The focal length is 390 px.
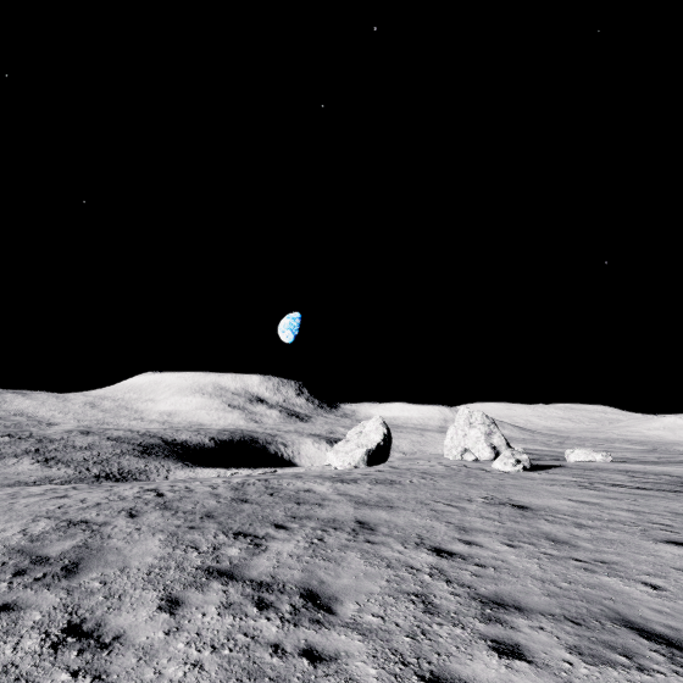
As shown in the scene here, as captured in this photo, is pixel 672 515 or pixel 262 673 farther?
pixel 672 515

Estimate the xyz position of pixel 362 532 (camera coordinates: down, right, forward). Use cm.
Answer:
(435, 46, 870)

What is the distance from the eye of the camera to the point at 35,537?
308 inches

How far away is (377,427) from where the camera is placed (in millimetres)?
42991

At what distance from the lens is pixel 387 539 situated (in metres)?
8.16

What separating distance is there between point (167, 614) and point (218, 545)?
2.76m

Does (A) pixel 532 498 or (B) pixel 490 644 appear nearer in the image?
(B) pixel 490 644

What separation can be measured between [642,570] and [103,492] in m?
16.7

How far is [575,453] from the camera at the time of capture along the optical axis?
34.7 metres

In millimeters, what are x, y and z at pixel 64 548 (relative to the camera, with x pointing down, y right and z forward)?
(4001, -5307, 7203)

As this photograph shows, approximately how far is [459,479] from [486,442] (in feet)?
80.5

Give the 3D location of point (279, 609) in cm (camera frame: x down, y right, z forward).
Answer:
(352, -81, 499)

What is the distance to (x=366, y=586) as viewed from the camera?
18.8ft

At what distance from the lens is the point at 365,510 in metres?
11.2

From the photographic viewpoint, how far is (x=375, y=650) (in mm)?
4106

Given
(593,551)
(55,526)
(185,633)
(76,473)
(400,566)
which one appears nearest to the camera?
(185,633)

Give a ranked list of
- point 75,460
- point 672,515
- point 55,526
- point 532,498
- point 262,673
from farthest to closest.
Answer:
point 75,460 > point 532,498 > point 672,515 > point 55,526 > point 262,673

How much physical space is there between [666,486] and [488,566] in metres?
15.8

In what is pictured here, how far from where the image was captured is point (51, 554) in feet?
22.5

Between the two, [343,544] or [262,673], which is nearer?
[262,673]

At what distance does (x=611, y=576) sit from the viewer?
21.1 feet

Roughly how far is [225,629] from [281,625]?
653 mm

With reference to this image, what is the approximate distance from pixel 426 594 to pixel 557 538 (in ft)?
15.5
